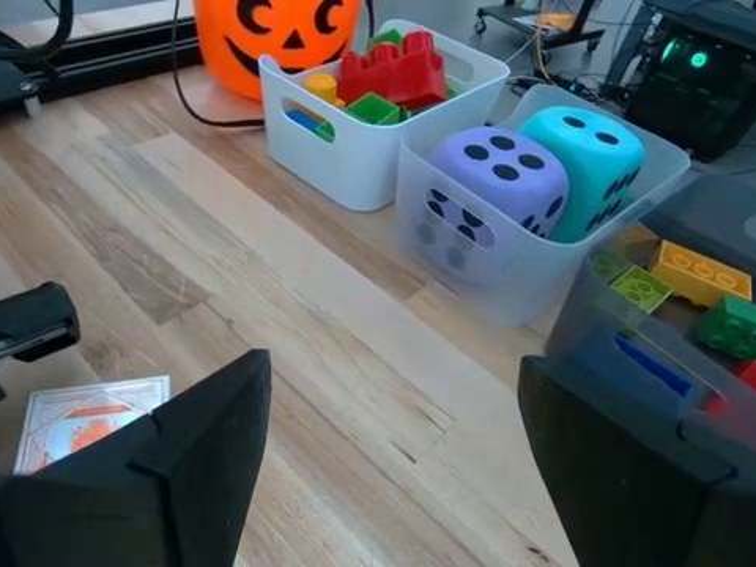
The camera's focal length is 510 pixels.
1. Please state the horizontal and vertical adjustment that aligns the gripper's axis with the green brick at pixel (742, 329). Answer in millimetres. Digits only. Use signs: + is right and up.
246, -88
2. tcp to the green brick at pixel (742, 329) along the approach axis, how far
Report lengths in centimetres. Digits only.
20.5
